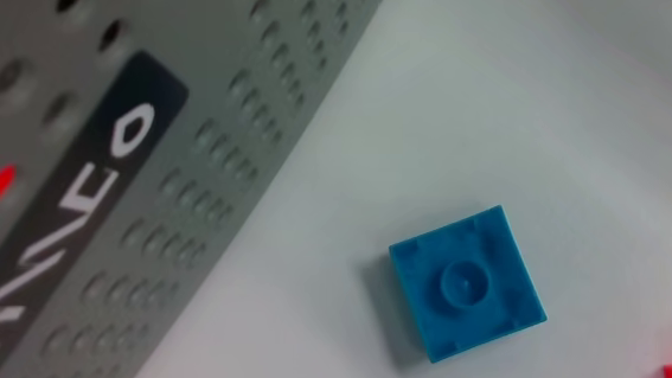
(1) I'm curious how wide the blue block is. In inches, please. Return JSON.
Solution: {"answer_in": 1.2}
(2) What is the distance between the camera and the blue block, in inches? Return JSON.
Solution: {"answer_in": 7.5}
